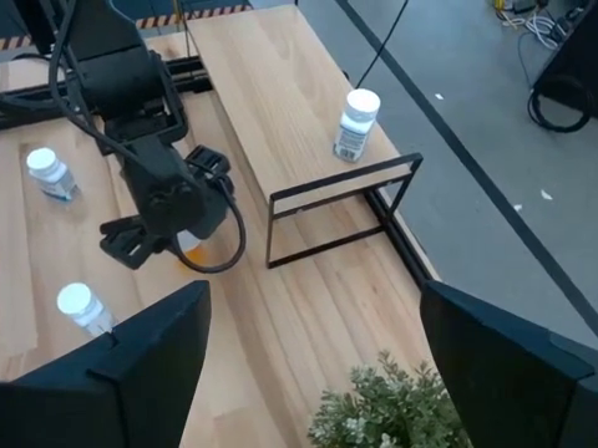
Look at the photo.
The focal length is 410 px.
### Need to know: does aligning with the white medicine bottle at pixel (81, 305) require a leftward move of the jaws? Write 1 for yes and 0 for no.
1

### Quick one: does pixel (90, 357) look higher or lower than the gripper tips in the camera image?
lower

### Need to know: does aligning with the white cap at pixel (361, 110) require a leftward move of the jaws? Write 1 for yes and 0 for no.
0

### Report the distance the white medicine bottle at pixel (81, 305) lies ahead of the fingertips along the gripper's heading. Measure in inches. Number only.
12.4

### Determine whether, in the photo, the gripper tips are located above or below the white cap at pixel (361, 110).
below

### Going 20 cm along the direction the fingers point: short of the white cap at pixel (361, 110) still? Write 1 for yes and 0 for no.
1

